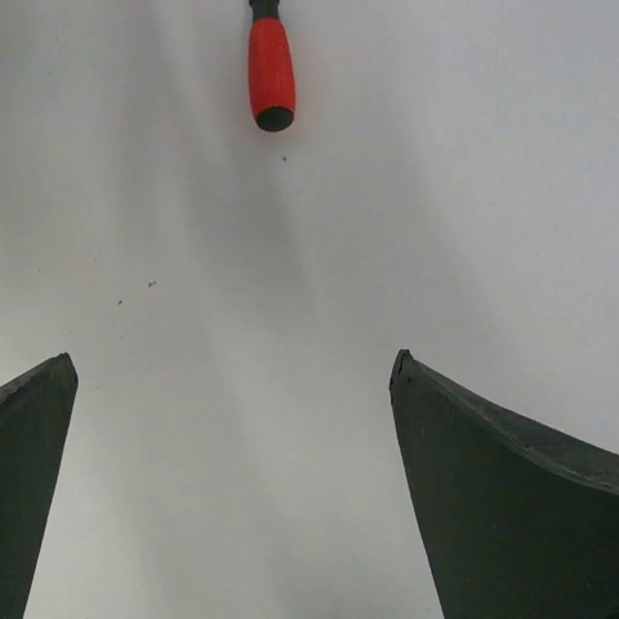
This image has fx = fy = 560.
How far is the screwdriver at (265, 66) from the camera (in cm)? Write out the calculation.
Physical size: about 2.2 cm
Opposite edges: (248, 66), (293, 66)
Size in the image = 293 - 248 = 45 px
Distance = focal length * physical size / size in the image = 560 * 2.2 / 45 = 27.4 cm
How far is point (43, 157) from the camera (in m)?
0.301
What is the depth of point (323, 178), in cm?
26.9
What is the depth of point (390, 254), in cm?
25.4
